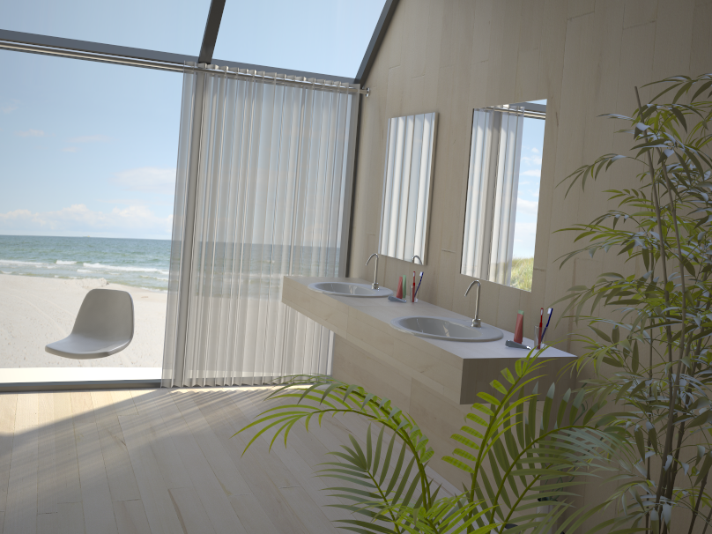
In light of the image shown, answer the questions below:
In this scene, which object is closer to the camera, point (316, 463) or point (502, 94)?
point (502, 94)

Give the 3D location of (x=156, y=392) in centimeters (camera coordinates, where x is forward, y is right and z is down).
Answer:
(506, -126, 79)

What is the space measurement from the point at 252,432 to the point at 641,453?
9.40 feet

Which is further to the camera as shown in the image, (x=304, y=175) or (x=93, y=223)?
(x=93, y=223)

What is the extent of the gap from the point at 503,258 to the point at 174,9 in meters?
12.6

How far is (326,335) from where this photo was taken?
5.44 m

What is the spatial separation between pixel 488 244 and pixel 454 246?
0.34 meters

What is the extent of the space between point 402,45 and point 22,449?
10.2ft

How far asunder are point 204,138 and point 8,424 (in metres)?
2.00

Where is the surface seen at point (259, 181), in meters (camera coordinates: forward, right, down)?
(5.16, -0.64, -0.57)

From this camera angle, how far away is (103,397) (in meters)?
4.86

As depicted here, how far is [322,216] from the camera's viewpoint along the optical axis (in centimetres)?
530

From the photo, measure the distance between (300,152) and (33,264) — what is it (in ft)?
35.0

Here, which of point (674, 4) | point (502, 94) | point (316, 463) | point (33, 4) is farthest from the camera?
point (33, 4)

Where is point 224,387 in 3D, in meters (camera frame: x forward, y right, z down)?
(5.30, -0.87, 0.79)

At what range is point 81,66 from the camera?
1424cm

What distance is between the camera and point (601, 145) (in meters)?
3.05

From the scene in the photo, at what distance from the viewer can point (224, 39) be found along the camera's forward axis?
14786 millimetres

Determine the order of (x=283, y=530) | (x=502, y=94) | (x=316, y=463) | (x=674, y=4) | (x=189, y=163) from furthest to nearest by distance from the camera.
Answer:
(x=189, y=163), (x=316, y=463), (x=502, y=94), (x=283, y=530), (x=674, y=4)

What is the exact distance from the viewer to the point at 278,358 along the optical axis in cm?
534

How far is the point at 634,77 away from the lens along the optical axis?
288 centimetres

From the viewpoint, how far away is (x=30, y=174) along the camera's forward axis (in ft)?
46.5

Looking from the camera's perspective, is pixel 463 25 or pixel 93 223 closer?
pixel 463 25
